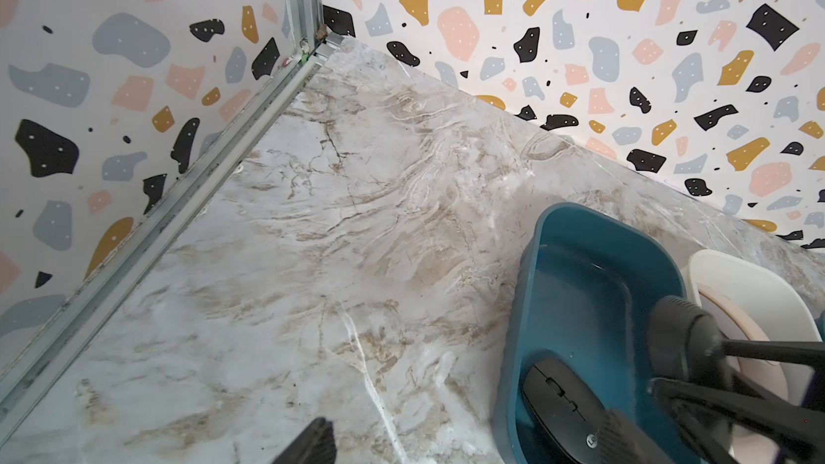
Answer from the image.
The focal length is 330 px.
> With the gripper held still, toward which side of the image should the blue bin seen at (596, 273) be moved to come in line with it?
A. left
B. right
A. left
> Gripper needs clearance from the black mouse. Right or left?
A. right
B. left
B. left
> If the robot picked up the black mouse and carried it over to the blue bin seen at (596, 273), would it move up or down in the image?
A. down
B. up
B. up
